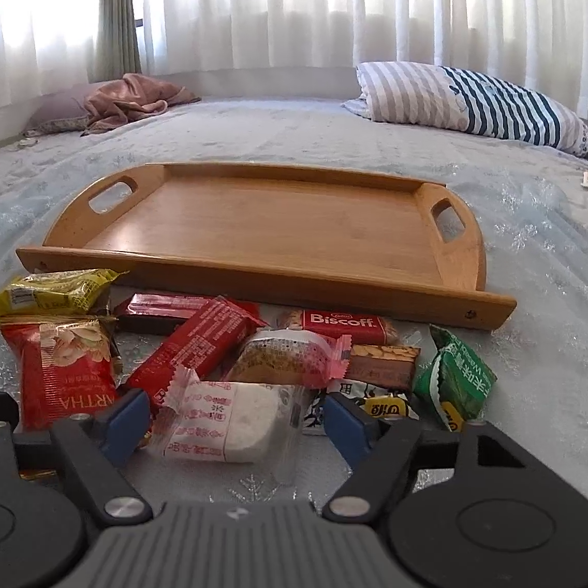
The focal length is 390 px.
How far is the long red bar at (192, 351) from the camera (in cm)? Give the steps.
Actual size ≈ 2.8 cm
Edges: (174, 331), (211, 372)
Apparent size = √((211 − 174)² + (372 − 331)²) = 55 px
Distance = focal length × actual size / apparent size = 390 × 2.8 / 55 = 19.9 cm
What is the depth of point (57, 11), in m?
1.043
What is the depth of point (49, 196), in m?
0.427
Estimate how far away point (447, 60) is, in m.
1.166
